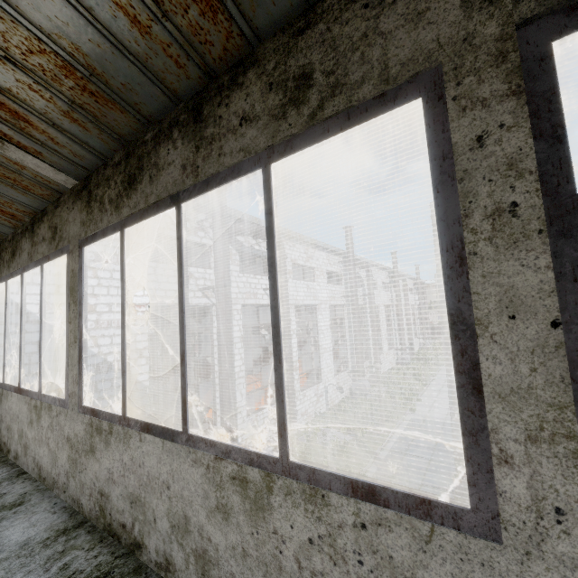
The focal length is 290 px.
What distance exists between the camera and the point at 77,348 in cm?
258

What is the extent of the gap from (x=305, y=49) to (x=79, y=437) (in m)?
3.22

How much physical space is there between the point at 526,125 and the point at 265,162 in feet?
3.33

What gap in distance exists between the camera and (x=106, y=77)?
1748 millimetres

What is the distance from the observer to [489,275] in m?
0.89

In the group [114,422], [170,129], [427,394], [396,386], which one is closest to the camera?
[170,129]

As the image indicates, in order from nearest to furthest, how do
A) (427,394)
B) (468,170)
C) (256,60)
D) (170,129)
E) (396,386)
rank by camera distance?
(468,170) → (256,60) → (170,129) → (427,394) → (396,386)

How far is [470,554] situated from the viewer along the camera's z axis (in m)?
0.89

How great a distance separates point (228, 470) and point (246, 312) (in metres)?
37.9

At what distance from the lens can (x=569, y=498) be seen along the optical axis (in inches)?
30.3

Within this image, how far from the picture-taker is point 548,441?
80 centimetres

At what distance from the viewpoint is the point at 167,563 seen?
5.65 ft

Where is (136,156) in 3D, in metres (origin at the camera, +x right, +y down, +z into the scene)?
(-1.12, -0.97, 2.13)

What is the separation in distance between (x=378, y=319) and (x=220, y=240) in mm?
23400

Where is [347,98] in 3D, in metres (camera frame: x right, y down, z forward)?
(0.24, -0.78, 1.19)

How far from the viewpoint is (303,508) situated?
4.00 feet

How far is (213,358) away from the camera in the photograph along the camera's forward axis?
1198 centimetres

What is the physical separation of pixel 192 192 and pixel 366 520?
1.81 meters

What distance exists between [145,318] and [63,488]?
25.0 ft

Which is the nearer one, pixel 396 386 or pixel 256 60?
pixel 256 60

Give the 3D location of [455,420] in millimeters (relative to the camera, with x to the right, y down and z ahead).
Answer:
(4104, 3236, 7117)

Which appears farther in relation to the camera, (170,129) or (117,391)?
(117,391)
